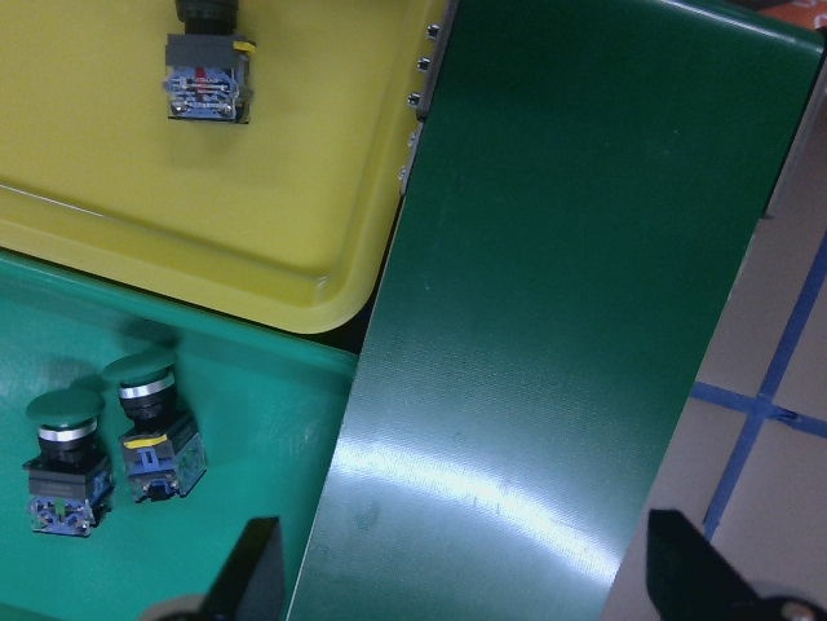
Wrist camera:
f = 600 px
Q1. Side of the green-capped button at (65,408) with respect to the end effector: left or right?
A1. My answer: left.

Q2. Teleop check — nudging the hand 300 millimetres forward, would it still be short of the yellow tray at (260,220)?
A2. no

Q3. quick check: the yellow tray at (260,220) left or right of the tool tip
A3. From what I can see, left.

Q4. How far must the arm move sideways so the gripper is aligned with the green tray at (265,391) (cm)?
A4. From here, 10.0 centimetres to the left.

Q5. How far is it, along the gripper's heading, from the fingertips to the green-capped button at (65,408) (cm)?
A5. About 16.4 centimetres.

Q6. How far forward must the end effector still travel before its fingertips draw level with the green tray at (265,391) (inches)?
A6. 7.4 inches or so.

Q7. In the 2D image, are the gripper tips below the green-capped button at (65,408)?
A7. Yes.

